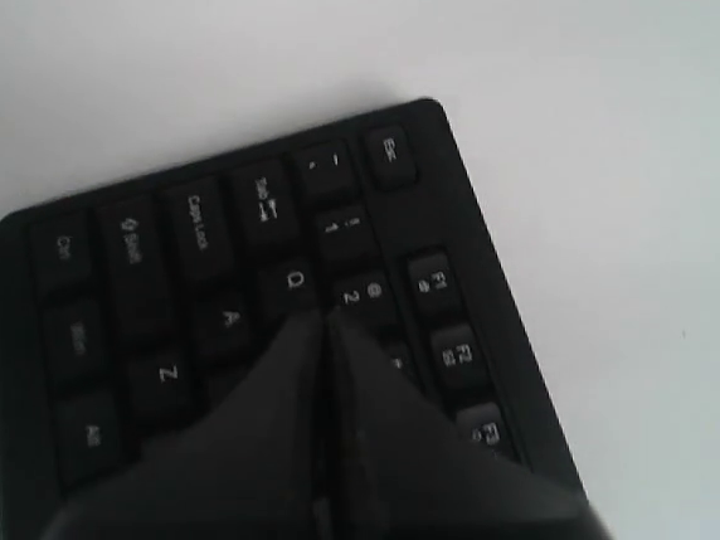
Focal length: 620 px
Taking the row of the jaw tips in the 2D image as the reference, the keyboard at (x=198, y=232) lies above it.
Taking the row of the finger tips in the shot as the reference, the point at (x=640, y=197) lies above it.
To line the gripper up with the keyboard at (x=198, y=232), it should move 3.4 cm left and 0.8 cm up.
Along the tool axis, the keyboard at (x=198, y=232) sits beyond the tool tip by 5.9 cm.
